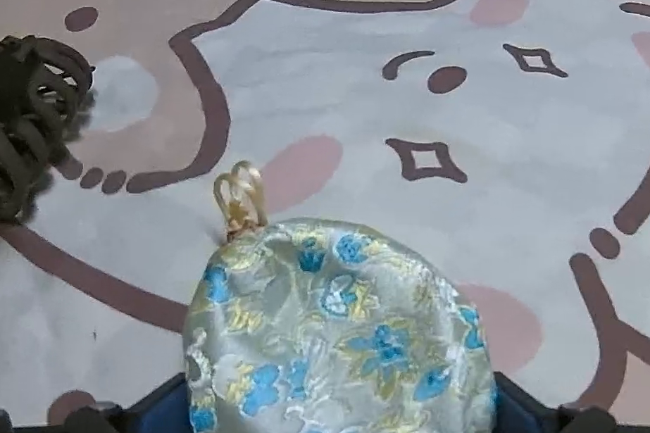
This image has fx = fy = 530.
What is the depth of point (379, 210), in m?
0.20
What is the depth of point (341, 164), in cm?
21.2
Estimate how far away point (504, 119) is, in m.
0.23
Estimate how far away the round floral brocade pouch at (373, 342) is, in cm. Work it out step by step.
Physical size ≈ 7.2 cm
Edge pixels: (183, 342), (485, 342)
Apparent size = 485 - 183 = 302 px
Depth = focal length * physical size / apparent size = 530 * 7.2 / 302 = 12.6 cm
